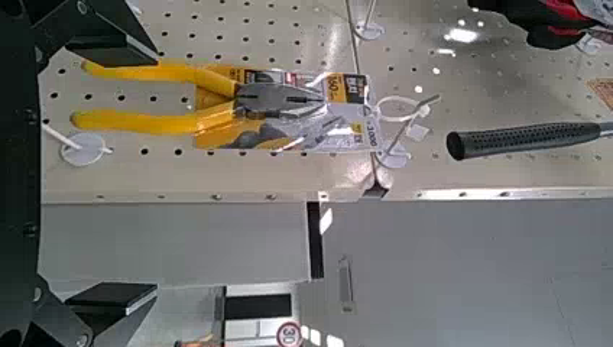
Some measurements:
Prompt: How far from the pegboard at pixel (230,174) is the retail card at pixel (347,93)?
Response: 12.6 centimetres.

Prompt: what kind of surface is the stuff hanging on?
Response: It's hanging on a light-coloured board full of small holes.

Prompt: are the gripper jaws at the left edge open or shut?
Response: open, wide apart

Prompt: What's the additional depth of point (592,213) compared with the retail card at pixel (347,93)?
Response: 93.0 centimetres.

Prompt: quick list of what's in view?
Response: Yellow-handled pliers on a retail card, a black textured handle, white hooks, something red and black at the top right, a round 30 sign and parts of the gripper.

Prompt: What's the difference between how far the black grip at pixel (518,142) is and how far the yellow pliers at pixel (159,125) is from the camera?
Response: 5.9 centimetres.

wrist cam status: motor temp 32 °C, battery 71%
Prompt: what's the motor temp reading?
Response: 32 °C

